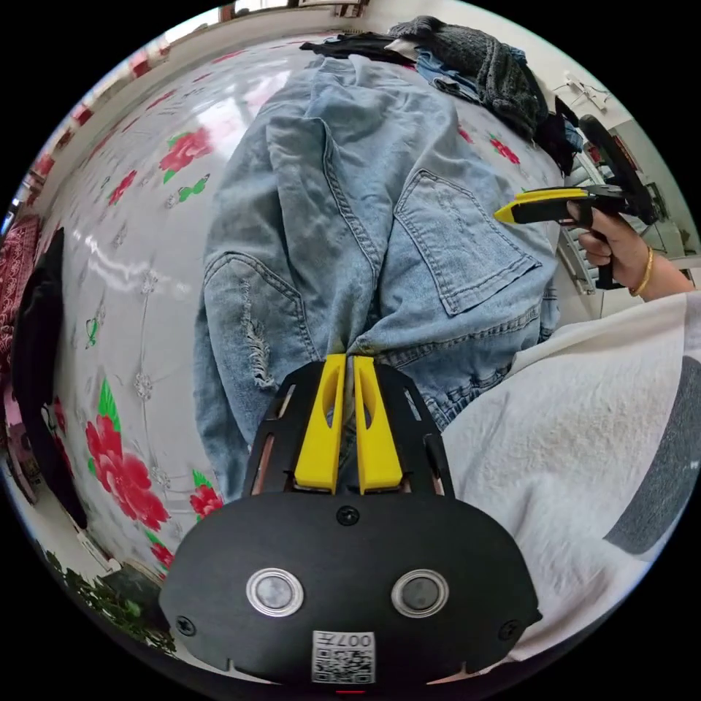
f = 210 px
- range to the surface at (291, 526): 4.2 cm
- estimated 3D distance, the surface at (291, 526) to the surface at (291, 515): 0.3 cm
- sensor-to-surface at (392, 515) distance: 4.6 cm
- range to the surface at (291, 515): 4.5 cm
